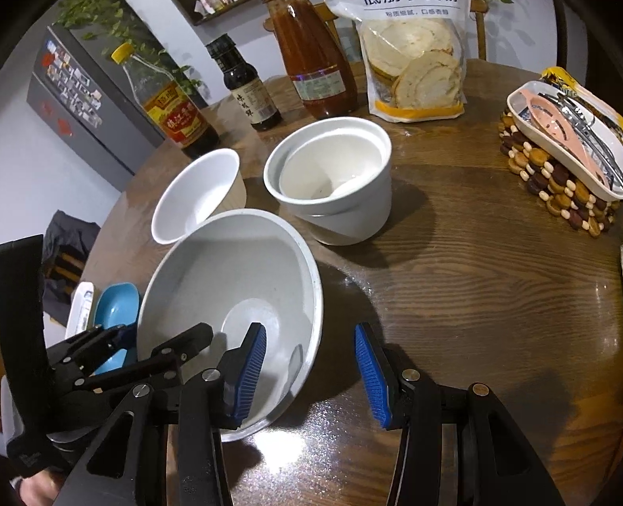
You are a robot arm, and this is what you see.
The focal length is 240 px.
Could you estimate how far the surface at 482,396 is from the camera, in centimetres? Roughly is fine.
about 6 centimetres
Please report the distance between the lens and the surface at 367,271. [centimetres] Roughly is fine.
about 17 centimetres
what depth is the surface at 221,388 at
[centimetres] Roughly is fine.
about 7 centimetres
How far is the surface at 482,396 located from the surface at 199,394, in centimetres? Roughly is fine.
about 9 centimetres
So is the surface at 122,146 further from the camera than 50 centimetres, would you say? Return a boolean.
true
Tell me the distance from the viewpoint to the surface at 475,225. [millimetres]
about 153 millimetres
